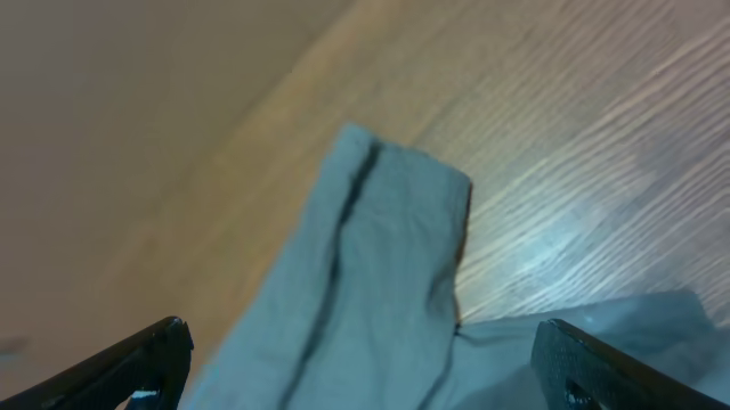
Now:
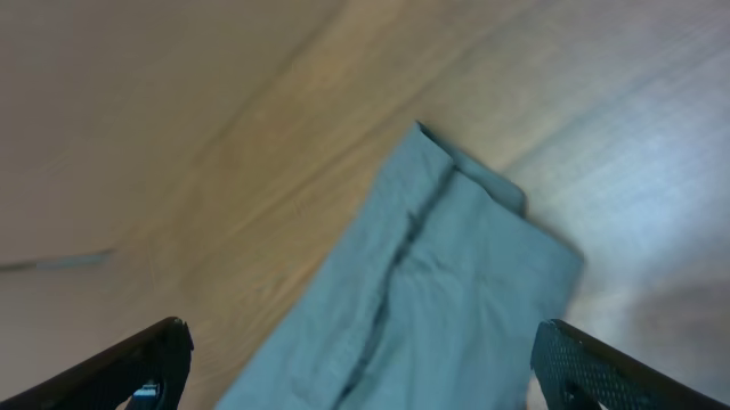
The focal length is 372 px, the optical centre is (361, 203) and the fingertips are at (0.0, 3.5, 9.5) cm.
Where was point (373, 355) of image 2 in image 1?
[330, 315]
